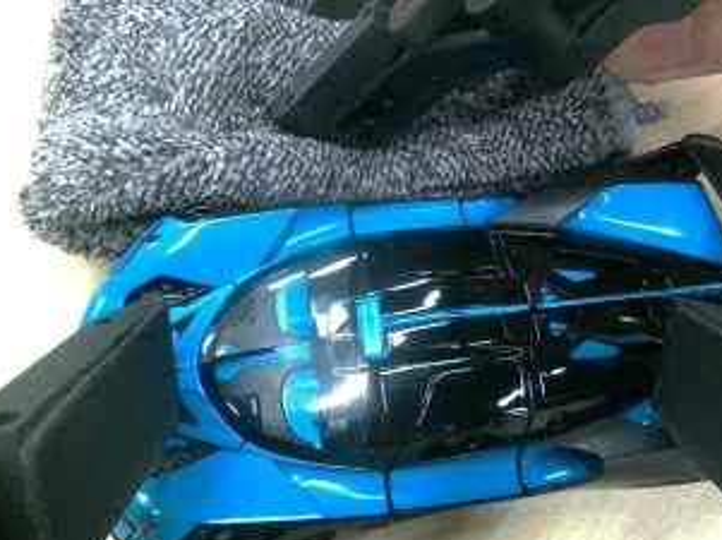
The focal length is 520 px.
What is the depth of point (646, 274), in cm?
10.3
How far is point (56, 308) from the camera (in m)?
0.126
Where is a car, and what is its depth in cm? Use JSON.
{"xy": [418, 339], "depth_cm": 9.4}
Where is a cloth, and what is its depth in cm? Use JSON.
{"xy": [161, 142], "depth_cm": 11.2}
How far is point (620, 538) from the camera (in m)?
0.112
